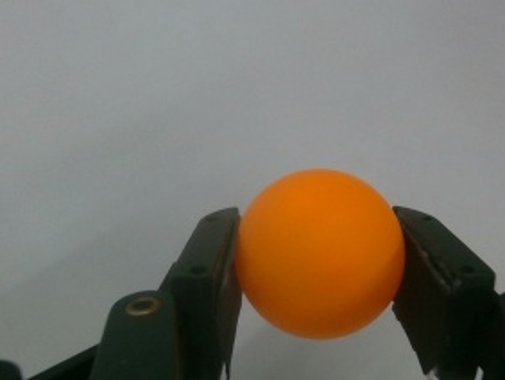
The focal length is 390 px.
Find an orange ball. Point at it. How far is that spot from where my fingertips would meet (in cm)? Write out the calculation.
Where the fingertips would meet: at (311, 241), depth ≈ 11.4 cm
Orange ball: at (321, 237), depth ≈ 6.9 cm
Forward = object depth - fingertip depth = 6.9 - 11.4 = -4.5 cm
Right of the fingertips ≈ -0.2 cm
Down from the fingertips ≈ -0.4 cm
Straight-line distance = sqrt(forward^2 + right^2 + down^2) = sqrt((-4.5)^2 + (-0.2)^2 + (-0.4)^2) = 4.5 cm
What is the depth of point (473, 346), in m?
0.071
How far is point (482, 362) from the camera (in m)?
0.071
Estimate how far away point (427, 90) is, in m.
0.255
